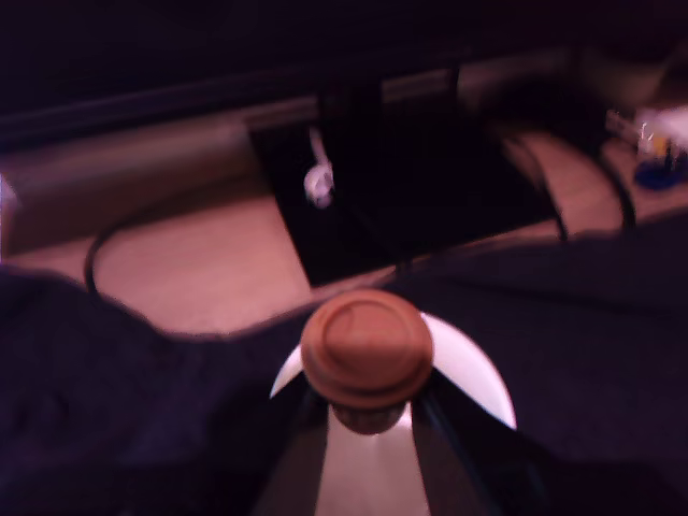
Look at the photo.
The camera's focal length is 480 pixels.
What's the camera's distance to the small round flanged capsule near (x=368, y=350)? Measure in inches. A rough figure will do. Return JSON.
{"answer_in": 4}
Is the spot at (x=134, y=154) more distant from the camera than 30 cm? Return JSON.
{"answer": true}
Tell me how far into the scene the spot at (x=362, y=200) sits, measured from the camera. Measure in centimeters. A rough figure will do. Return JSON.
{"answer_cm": 33}
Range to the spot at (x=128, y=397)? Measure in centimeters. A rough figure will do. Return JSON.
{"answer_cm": 23}
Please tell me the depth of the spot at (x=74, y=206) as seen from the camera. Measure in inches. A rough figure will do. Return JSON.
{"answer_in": 13}
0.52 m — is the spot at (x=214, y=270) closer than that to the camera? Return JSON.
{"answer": true}
